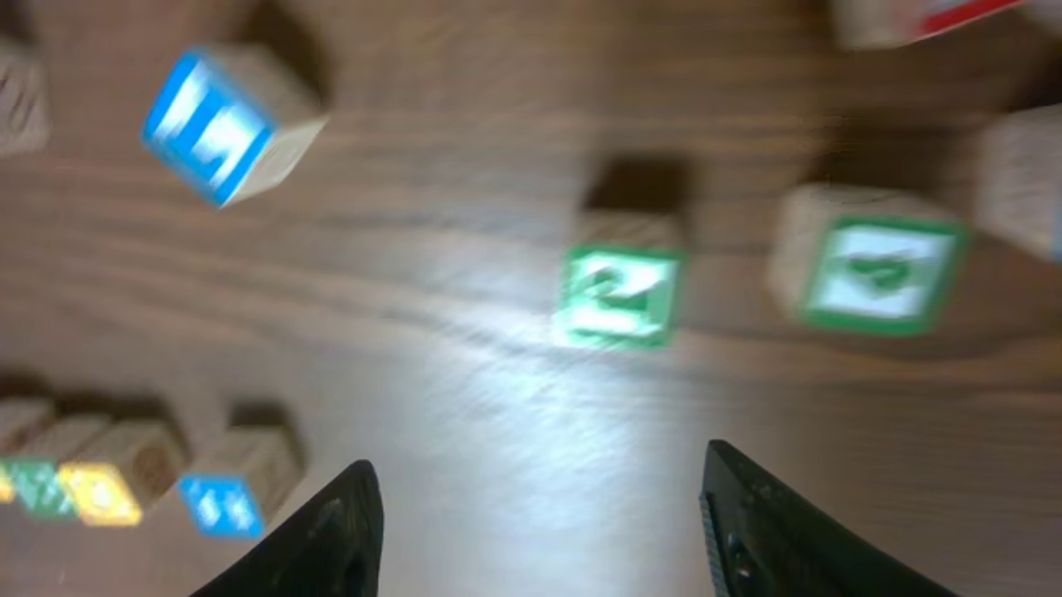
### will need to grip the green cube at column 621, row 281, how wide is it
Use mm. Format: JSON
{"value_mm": 30}

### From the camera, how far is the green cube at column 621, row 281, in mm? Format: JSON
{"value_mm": 144}

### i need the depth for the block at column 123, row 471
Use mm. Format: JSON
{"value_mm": 221}

